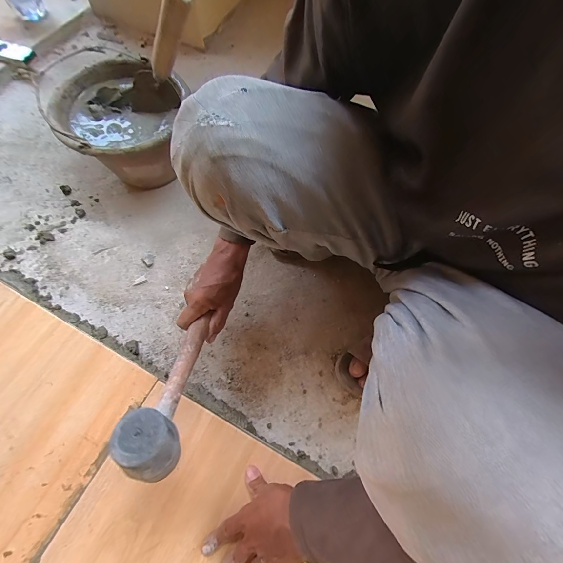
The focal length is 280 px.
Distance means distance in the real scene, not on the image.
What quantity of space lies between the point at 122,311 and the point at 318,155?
0.491 meters

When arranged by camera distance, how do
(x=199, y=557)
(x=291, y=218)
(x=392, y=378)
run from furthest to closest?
(x=199, y=557)
(x=291, y=218)
(x=392, y=378)

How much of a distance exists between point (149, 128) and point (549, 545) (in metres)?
0.695

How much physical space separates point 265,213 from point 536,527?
0.224 m

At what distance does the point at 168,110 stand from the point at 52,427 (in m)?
0.601

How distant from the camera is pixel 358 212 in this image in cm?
28.9

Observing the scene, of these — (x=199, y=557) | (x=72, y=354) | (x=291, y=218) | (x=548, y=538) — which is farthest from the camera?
(x=72, y=354)

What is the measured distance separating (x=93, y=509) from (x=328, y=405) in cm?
38.3

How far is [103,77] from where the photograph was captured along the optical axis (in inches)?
22.64

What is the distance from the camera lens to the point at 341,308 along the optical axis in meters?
0.563

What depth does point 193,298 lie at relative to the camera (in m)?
0.413

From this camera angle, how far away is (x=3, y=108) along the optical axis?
733mm

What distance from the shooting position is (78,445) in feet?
1.433

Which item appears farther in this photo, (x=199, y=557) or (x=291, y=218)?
(x=199, y=557)

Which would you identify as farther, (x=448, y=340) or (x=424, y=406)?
(x=448, y=340)

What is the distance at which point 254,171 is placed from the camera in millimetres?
201

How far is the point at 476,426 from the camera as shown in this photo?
0.134m

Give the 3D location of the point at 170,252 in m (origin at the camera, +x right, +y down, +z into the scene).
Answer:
(-0.236, -0.061, 0.594)

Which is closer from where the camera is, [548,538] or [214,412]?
[548,538]

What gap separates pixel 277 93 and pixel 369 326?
44.6 cm

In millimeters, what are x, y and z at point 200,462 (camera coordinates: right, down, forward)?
(-124, 278, 433)

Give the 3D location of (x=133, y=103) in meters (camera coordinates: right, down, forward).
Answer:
(-0.302, -0.365, 0.576)

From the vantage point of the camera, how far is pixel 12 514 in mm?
402
